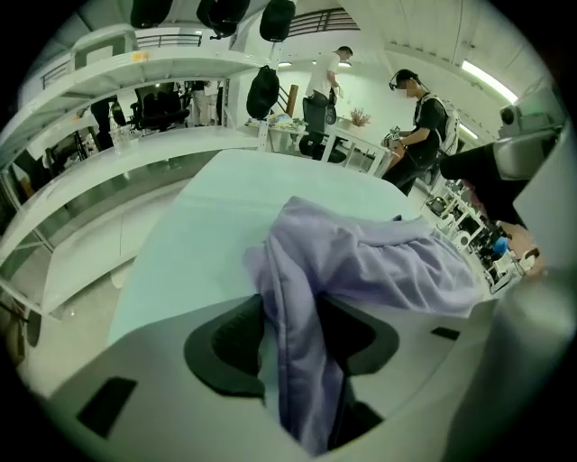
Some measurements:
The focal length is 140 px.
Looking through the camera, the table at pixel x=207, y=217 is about 15.3 cm away.
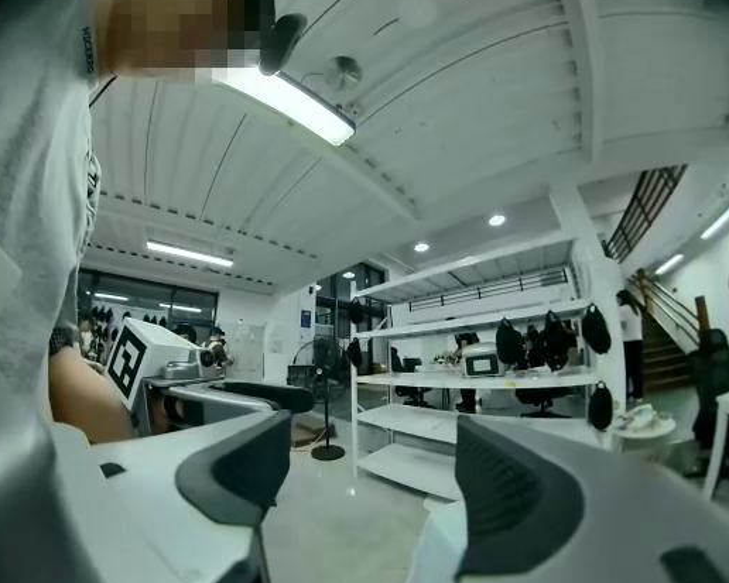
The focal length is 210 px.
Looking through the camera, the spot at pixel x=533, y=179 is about 162.7 cm away.
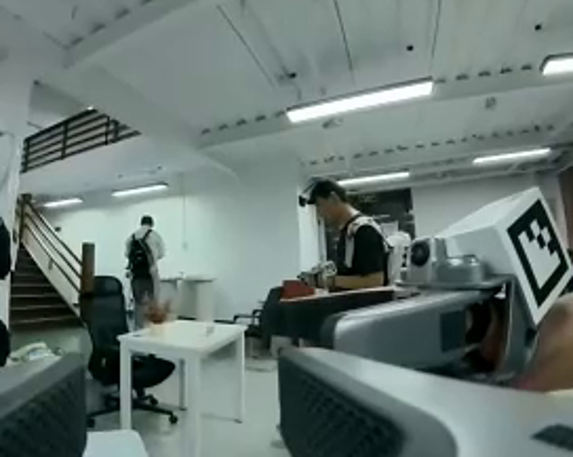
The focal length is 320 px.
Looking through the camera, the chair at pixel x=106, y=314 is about 214.3 cm away.
